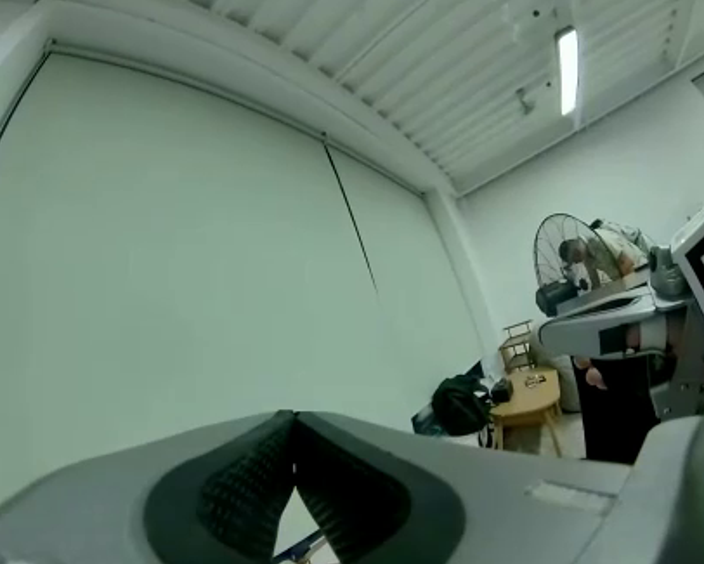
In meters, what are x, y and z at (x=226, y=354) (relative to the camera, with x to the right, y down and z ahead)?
(-0.374, 0.225, 0.711)

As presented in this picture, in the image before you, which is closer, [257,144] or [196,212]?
[196,212]

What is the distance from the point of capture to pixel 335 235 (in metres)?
1.391

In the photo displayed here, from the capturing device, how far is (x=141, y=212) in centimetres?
63.0

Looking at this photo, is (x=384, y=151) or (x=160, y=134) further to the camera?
(x=384, y=151)

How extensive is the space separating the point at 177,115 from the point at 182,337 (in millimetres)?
965

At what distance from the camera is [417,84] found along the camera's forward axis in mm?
1865

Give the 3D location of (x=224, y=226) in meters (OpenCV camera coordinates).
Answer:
(-0.458, -0.209, 0.867)

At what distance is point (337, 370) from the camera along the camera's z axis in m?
1.055

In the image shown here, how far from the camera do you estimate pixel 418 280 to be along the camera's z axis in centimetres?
203.1

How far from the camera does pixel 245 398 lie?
2.328ft

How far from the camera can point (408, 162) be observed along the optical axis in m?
2.419

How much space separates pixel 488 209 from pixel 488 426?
9.318 feet

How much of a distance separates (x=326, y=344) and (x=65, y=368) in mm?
893

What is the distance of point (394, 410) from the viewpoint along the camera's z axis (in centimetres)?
126.8

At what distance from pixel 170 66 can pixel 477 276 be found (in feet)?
10.294

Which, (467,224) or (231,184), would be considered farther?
(467,224)
